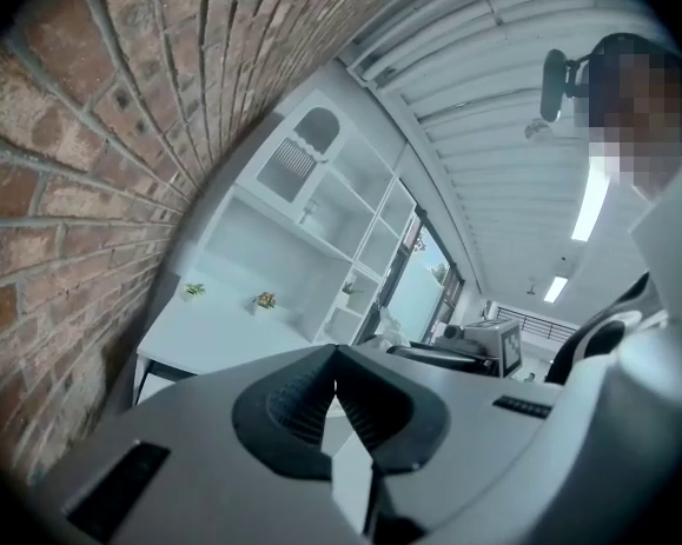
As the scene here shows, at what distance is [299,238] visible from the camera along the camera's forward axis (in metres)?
1.07

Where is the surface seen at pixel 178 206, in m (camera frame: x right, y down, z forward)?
(-0.587, -0.231, 0.476)

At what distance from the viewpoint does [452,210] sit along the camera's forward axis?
2157 millimetres

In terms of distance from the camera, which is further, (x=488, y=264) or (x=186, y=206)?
(x=488, y=264)

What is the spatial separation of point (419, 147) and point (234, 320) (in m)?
2.14

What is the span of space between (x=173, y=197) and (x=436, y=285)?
3560 millimetres

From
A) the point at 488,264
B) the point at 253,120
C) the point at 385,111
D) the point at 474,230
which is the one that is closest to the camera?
the point at 253,120

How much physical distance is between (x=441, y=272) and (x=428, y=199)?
1600mm

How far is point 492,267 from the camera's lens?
3.27 m

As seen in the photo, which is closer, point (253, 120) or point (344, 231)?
point (253, 120)

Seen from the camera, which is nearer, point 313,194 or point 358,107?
point 313,194

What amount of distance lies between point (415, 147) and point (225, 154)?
1.78 m

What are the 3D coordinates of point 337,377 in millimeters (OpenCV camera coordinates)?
(-2, 66, 104)

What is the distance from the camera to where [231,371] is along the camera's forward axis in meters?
0.07

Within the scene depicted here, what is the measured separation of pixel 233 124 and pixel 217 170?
0.31m

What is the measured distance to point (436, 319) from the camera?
334.8 centimetres

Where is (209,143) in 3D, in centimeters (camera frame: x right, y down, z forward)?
(-41.0, -40.1, 39.1)

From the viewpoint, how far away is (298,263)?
1106 millimetres

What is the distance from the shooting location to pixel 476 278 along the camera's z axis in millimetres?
3651

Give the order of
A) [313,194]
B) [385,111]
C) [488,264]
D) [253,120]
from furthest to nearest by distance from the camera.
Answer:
[488,264]
[385,111]
[313,194]
[253,120]

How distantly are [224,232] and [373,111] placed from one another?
158.6cm

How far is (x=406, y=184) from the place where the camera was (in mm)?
2018

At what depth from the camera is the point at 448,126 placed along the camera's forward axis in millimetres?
1291
